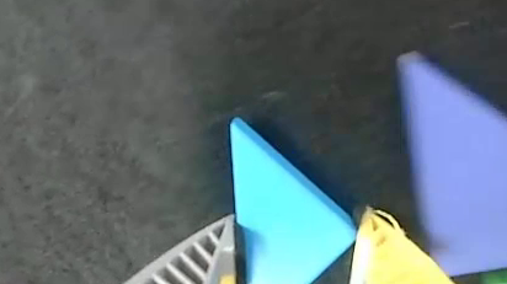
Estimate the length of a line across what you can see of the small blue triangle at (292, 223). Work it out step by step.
Actual size ≈ 2.5 cm
Endpoints: (236, 228), (351, 219)
Size in the image = √((351 − 236)² + (228 − 219)²) = 115 px
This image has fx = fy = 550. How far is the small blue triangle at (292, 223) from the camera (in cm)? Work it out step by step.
Depth = focal length × actual size / size in the image = 550 × 2.5 / 115 = 12.0 cm
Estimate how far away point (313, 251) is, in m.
0.120
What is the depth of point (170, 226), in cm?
13.3
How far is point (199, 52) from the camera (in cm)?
11.8
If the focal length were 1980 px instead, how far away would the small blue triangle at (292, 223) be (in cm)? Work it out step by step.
Depth = focal length × actual size / size in the image = 1980 × 2.5 / 115 = 43.0 cm
